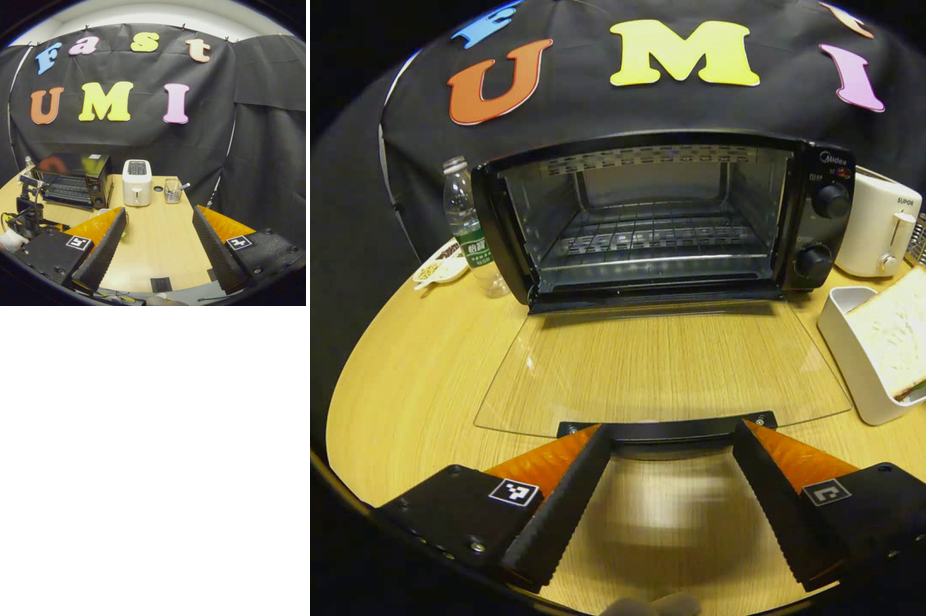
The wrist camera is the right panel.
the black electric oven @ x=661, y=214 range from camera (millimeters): 393
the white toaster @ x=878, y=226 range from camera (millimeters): 196
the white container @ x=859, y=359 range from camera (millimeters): 145
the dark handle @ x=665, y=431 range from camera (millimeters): 146
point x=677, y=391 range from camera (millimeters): 204
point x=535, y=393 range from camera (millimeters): 227
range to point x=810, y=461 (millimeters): 76
